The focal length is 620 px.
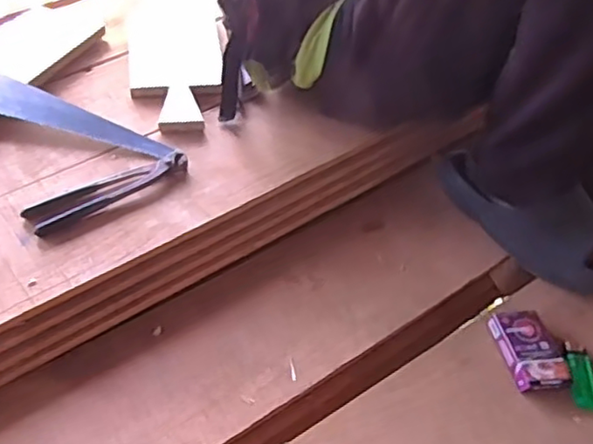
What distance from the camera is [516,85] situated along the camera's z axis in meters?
0.762

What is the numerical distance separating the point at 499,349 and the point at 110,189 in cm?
49.3

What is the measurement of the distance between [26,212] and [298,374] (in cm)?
37.6

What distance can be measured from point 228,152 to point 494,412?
0.450 meters

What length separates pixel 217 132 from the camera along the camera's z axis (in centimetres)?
86.4

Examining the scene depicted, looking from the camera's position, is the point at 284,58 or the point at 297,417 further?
the point at 284,58

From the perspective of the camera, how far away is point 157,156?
2.630 ft

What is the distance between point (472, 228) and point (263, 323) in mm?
318

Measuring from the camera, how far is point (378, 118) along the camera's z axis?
82.4 cm

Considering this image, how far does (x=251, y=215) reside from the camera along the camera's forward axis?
0.780 metres

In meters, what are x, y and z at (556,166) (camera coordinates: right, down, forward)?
(0.298, -0.060, 0.806)

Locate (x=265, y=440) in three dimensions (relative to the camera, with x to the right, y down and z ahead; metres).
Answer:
(-0.031, 0.229, 0.632)

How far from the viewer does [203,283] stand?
29.22 inches

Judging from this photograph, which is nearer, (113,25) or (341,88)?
(341,88)

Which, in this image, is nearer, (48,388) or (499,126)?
(48,388)

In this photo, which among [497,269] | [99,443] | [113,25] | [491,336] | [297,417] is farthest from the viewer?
[113,25]

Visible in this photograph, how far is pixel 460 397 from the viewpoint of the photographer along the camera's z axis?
2.230 ft

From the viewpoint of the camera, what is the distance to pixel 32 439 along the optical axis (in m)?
0.565

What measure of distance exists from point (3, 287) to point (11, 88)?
1.085 feet

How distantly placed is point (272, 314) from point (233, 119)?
308 mm

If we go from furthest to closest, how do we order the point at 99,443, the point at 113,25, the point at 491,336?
the point at 113,25
the point at 491,336
the point at 99,443

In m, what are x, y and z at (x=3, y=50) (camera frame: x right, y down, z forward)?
(-0.423, -0.251, 0.866)

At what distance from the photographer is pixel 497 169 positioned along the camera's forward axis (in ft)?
2.759
